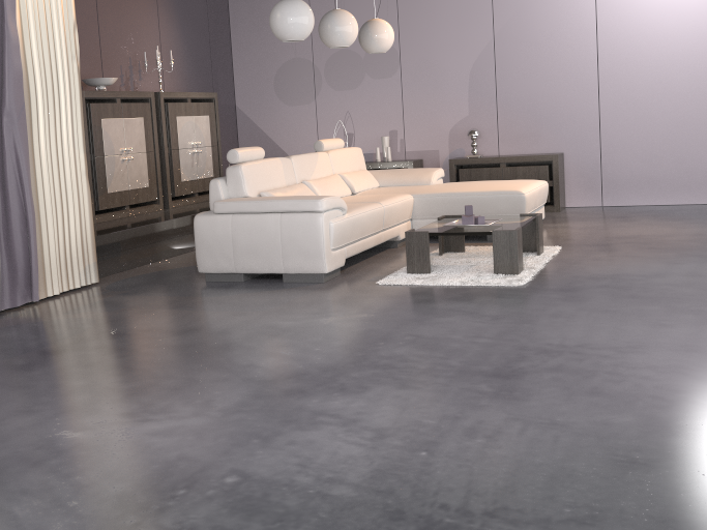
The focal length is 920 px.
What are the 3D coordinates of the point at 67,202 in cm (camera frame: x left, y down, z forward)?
(186, -41, 587)

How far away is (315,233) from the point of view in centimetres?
566

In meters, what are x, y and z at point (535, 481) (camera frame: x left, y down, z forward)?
(-0.48, 0.58, 2.50)

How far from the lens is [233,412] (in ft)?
10.6

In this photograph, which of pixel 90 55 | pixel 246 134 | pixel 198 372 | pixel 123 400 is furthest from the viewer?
pixel 246 134

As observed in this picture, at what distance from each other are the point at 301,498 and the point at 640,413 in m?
1.19

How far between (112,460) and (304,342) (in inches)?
59.2

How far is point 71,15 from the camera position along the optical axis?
19.3ft

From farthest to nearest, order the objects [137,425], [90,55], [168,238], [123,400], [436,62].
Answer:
[436,62], [90,55], [168,238], [123,400], [137,425]

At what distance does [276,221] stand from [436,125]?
14.0 feet

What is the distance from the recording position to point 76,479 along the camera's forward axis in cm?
267

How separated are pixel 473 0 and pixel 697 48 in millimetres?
2185

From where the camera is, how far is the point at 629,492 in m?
2.41

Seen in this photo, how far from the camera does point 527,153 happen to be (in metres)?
9.32

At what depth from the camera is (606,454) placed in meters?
2.67

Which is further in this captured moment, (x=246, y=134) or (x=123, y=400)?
(x=246, y=134)

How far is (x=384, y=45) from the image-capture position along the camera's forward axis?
7666 millimetres

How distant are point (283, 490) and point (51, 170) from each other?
3.83 m

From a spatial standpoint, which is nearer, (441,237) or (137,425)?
(137,425)

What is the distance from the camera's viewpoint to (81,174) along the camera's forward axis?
6.02 meters

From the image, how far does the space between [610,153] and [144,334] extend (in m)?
5.91

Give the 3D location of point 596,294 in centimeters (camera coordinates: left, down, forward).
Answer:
(-128, 15, 492)

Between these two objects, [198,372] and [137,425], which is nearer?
[137,425]
